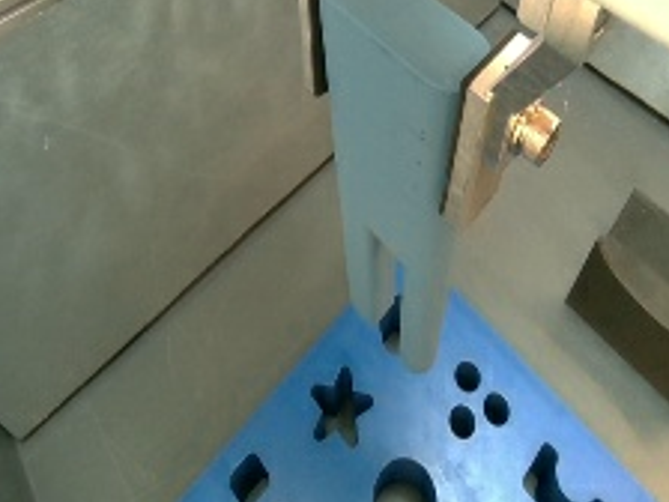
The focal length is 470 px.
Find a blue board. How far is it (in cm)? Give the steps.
Location: (521, 500)
Edge pixels: (225, 449), (604, 449)
Span in the image = 604 - 225 = 379 px
Physical span: about 26.0 cm
Depth = focal length * physical span / span in the image = 470 * 26.0 / 379 = 32.2 cm
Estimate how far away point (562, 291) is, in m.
0.429
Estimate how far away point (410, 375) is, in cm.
34.2
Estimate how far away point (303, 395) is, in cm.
33.7
